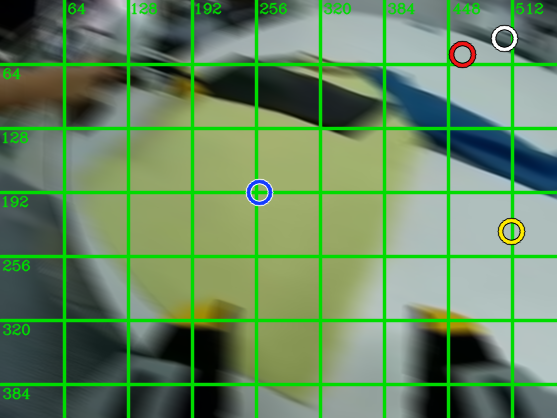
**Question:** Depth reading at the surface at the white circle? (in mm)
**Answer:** about 965 mm

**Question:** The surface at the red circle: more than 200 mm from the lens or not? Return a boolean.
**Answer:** true

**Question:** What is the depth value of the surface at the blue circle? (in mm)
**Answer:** about 219 mm

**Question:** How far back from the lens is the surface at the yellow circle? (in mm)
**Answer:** about 150 mm

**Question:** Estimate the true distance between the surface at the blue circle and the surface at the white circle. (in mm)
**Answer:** about 2148 mm

